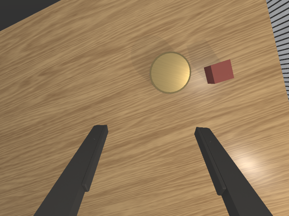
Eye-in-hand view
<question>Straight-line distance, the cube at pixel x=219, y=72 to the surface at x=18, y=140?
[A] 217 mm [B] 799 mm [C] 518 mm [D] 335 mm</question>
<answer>[C]</answer>
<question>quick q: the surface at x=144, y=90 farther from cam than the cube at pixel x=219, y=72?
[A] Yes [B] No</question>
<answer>[A]</answer>
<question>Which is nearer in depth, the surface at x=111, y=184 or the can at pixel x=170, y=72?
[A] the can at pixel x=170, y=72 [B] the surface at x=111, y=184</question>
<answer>[A]</answer>
